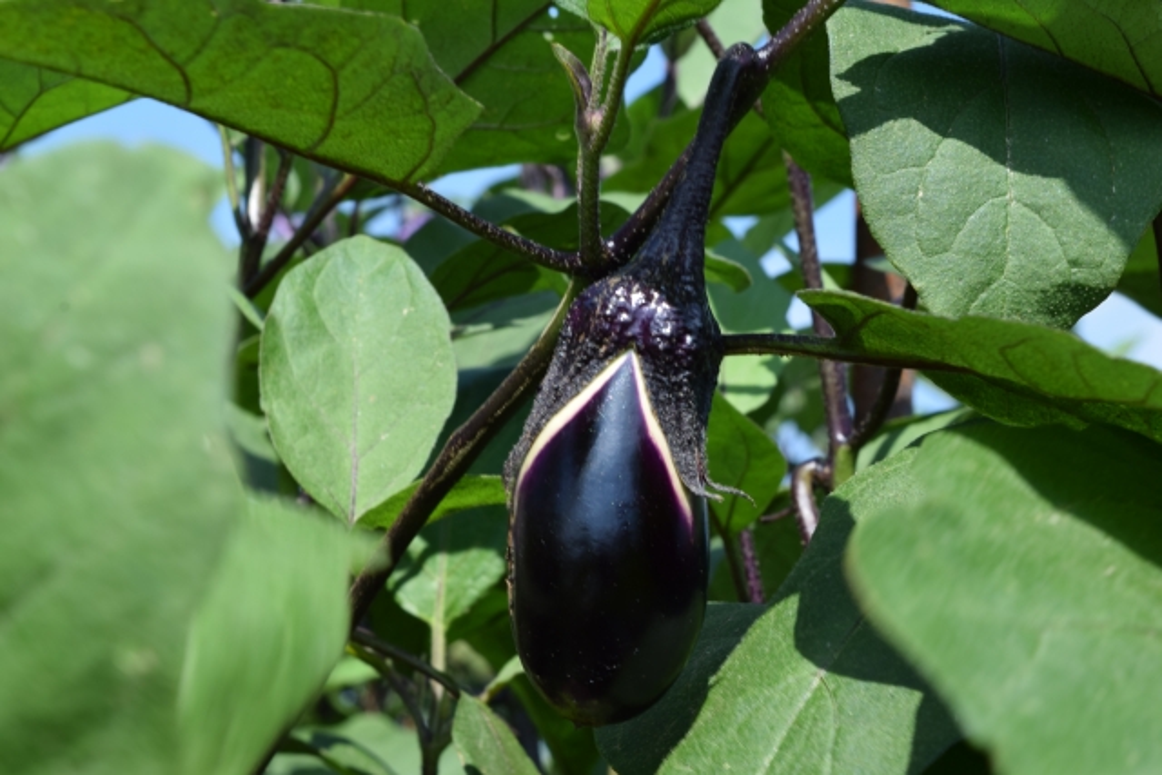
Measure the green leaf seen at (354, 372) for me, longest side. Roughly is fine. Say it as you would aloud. ninety-two millimetres
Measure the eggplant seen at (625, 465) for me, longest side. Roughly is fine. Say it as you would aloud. one hundred fifty-six millimetres
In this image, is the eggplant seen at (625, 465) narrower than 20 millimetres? no
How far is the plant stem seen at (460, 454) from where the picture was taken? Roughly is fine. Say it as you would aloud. four hundred eighty-one millimetres
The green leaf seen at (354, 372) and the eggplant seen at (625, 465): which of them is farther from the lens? the green leaf
